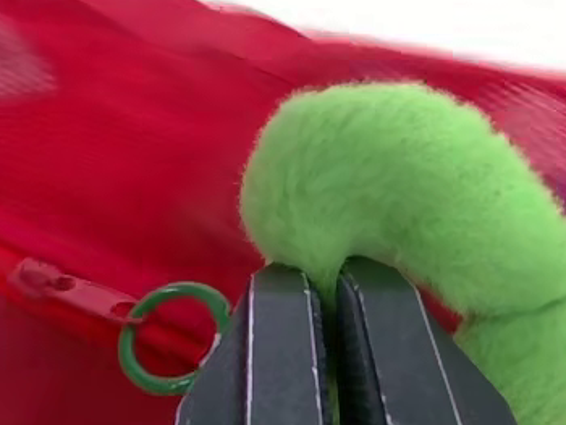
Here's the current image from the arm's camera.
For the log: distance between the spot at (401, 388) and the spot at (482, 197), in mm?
Around 37 mm.
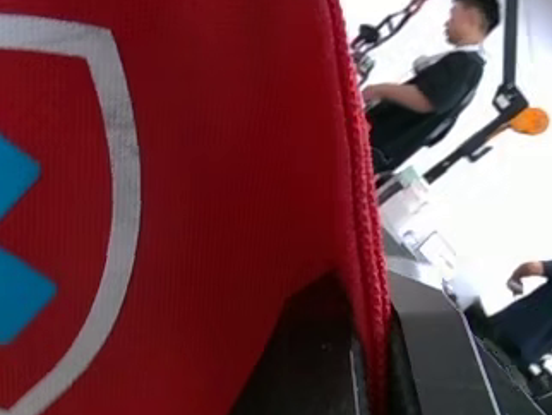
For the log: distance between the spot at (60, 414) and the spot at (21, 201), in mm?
Around 43 mm.
